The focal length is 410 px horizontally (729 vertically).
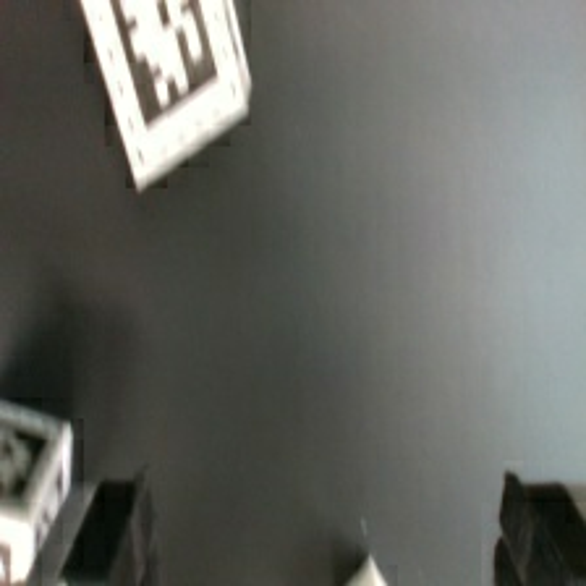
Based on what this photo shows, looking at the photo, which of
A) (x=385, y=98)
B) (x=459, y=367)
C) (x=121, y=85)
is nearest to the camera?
(x=121, y=85)

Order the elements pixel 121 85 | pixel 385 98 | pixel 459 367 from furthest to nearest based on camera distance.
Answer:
pixel 459 367 → pixel 385 98 → pixel 121 85

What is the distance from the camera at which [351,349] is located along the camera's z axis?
0.155 m

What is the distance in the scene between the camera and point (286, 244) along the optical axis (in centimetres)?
14.5

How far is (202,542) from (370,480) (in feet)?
0.227

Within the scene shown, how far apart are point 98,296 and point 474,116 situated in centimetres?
13.4

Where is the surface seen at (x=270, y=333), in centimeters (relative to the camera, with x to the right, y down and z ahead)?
(-1.0, 0.9, 15.1)

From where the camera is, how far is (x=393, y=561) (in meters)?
0.176

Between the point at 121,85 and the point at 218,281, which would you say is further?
the point at 218,281

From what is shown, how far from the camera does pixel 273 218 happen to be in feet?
0.468

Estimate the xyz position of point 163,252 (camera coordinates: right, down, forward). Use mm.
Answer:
(-46, -7, 142)

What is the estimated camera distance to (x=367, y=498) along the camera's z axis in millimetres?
169

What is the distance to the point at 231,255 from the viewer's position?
14.4 cm

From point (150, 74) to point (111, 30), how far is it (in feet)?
0.034

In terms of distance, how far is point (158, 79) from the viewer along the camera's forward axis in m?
0.102

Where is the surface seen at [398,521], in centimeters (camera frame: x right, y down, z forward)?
(4.2, 5.5, 17.3)

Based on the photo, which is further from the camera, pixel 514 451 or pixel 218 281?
pixel 514 451

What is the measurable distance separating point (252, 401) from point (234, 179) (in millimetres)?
48

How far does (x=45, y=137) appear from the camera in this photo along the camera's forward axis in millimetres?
132

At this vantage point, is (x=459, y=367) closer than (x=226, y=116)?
No

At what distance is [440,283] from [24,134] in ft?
0.469

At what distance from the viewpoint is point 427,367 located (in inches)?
6.25

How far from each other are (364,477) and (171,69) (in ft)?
0.374
